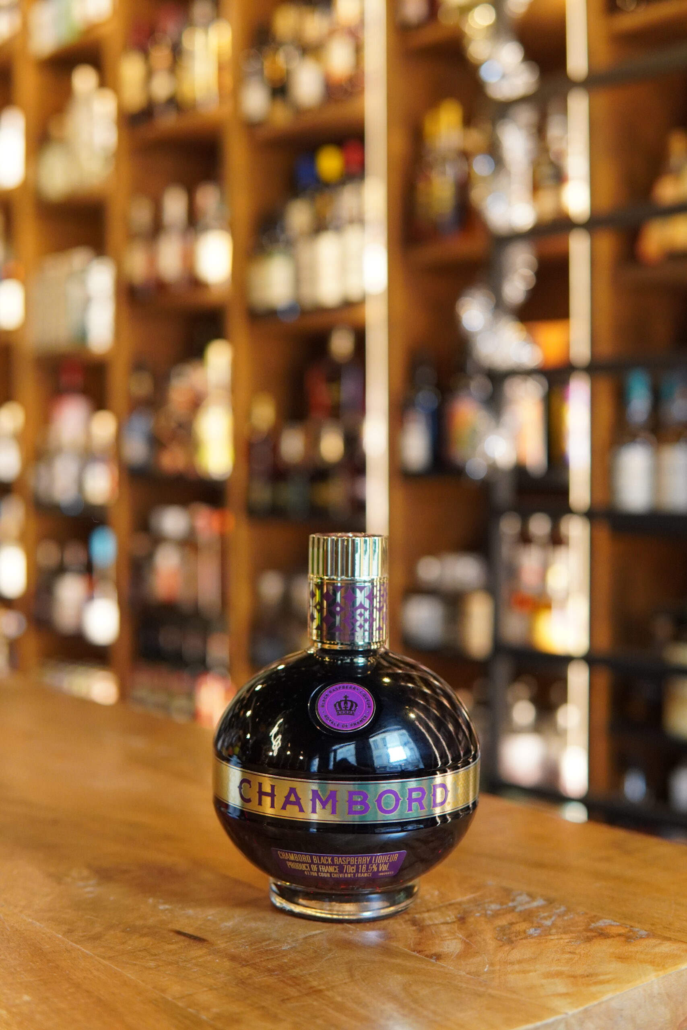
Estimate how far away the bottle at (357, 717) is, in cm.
59.3
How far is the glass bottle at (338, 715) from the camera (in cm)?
59.3
